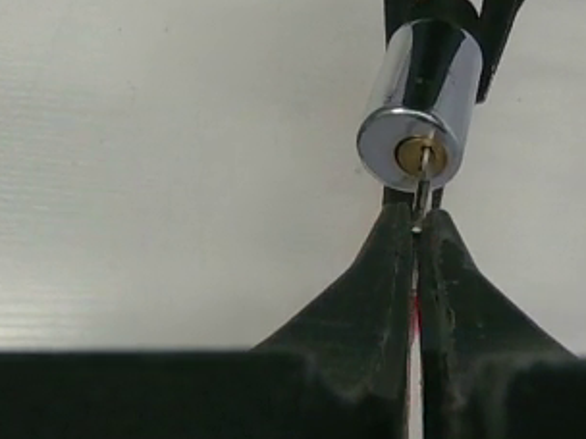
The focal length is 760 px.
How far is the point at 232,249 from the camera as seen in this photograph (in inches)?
15.11

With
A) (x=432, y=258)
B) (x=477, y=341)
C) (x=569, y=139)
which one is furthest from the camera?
(x=569, y=139)

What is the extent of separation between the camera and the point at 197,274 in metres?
0.378

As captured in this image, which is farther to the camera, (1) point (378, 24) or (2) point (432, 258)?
(1) point (378, 24)

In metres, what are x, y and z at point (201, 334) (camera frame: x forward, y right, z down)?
(0.373, -0.041, 0.053)

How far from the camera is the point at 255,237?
0.387 metres

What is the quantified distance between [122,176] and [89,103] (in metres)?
0.039

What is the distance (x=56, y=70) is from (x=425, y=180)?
26.9cm

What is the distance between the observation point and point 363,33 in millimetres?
424

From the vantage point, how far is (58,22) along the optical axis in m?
0.383

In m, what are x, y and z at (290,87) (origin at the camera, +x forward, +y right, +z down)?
(0.406, -0.001, -0.071)

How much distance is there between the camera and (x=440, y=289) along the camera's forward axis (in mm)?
100

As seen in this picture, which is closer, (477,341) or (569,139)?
(477,341)

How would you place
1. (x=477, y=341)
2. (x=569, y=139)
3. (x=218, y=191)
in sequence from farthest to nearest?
(x=569, y=139) > (x=218, y=191) > (x=477, y=341)

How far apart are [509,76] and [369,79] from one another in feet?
0.306

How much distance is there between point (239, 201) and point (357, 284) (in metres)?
0.286

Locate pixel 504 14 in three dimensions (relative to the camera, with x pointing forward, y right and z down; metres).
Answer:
(0.194, 0.056, -0.055)

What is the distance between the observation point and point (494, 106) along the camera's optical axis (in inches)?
17.17

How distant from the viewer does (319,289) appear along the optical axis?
39.0 centimetres

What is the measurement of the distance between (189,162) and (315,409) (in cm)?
35.1

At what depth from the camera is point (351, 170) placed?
0.407 m

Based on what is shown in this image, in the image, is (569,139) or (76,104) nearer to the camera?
(76,104)

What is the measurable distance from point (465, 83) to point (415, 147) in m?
0.025
